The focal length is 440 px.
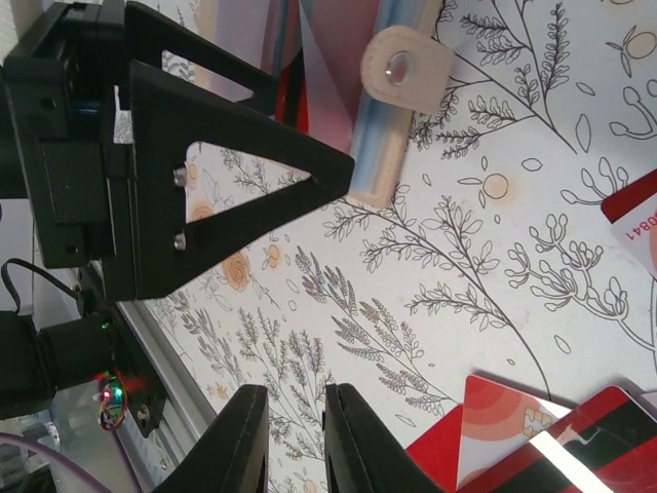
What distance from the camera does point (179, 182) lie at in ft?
0.395

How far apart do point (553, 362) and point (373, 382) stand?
85 millimetres

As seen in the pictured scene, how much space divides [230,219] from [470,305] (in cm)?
9.9

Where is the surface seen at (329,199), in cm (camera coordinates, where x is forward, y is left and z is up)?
(15.4, 0.0, 1.6)

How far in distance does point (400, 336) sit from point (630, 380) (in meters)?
0.084

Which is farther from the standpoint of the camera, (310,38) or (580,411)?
(310,38)

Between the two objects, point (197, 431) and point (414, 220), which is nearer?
point (414, 220)

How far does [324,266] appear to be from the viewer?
0.227 m

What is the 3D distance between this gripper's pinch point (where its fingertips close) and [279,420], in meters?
0.193

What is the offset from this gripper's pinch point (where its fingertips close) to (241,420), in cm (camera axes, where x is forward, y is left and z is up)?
(-2.2, 0.9, 0.5)

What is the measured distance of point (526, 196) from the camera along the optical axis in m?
0.156

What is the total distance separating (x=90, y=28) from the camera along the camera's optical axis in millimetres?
140

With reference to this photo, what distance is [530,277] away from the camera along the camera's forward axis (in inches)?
6.25

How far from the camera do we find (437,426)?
19.2cm

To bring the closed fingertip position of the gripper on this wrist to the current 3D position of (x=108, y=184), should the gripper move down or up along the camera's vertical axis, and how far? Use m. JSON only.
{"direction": "up", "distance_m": 0.051}

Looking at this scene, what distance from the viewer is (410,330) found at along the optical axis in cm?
19.6

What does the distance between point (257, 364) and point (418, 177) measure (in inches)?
6.48

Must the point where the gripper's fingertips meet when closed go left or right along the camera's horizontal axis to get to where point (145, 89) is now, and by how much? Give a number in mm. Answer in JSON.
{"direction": "left", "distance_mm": 38}

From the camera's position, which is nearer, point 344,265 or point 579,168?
point 579,168

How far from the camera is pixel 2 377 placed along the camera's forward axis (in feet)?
1.082

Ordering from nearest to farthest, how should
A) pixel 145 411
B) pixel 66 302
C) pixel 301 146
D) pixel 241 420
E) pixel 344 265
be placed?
pixel 241 420
pixel 301 146
pixel 344 265
pixel 145 411
pixel 66 302

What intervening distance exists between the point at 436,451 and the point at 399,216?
0.338ft

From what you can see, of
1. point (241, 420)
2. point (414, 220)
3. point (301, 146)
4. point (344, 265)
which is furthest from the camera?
point (344, 265)

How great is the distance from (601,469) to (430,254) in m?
0.091

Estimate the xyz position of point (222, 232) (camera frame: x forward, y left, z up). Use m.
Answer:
(0.140, 0.034, 0.004)

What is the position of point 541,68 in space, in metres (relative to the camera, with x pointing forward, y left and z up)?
(0.147, -0.068, 0.057)

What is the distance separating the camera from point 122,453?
18.67 inches
